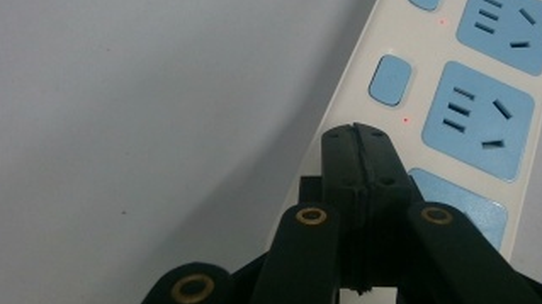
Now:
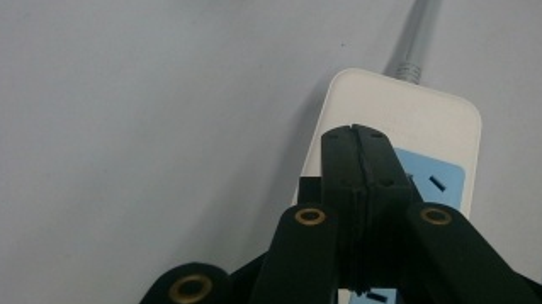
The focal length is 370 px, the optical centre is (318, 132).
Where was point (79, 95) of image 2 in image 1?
out of view
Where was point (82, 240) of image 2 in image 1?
[121, 36]
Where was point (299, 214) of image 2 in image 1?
on the gripper
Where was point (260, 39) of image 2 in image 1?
out of view
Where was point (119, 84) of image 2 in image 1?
out of view
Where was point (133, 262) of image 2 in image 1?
[176, 66]
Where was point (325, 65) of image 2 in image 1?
out of view
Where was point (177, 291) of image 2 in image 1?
on the gripper
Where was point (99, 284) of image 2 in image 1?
[137, 81]
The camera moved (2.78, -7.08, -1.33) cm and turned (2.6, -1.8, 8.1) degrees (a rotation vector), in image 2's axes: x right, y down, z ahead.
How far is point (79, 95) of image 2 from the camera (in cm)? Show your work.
Same point in image 1: out of view, so can't triangulate
Depth by eye ~ 19.2 cm
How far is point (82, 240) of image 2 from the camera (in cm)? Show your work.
Same point in image 1: (121, 36)
Lens distortion: small
With the camera's turn undone = (121, 36) rotated by (-2.6, 1.8, -8.1) degrees = (127, 82)
Disparity in y = 82 - 240 = -158 px
Pixels from centre = 82 - 132 = -50 px
Depth = (focal length * move down - pixels from centre * move ahead) / disparity = (370 * (-7.08) - (-50) * (-1.33)) / (-158) = (-2619.6 - 66.5) / (-158) = -2686.1 / (-158) = 17.0 cm
